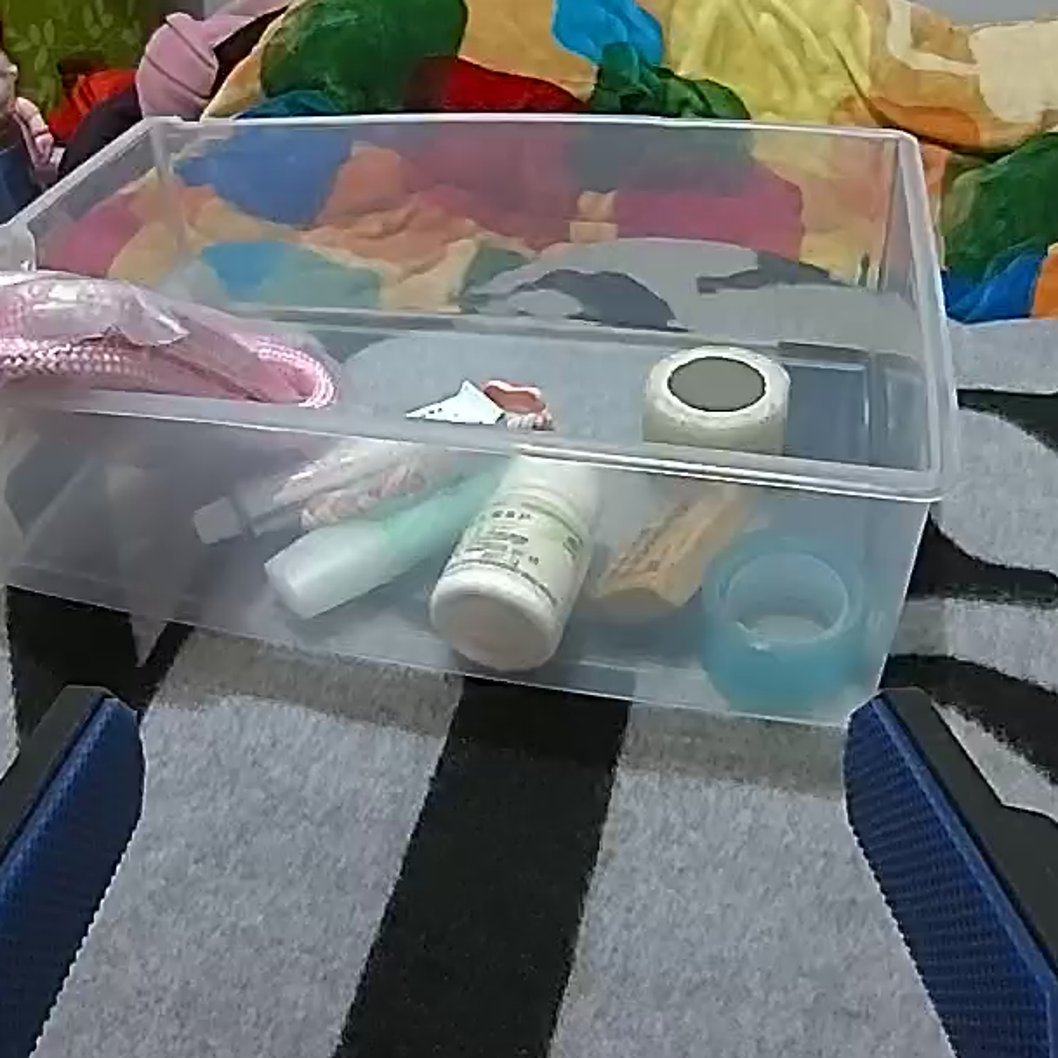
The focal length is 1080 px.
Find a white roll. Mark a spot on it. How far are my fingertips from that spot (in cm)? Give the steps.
Where the fingertips would meet: pixel (491, 728), depth ≈ 12.9 cm
White roll: pixel (718, 400), depth ≈ 27.2 cm
Ahead = object depth − fingertip depth = 27.2 − 12.9 = 14.3 cm
Right of the fingertips ≈ 6.0 cm
Down from the fingertips ≈ -4.5 cm
Straight-line distance = √(ahead² + right² + down²) = √(14.3² + 6.0² + (-4.5)²) = 16.1 cm
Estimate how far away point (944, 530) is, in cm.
25.7
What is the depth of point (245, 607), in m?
0.25
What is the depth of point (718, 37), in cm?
81.8
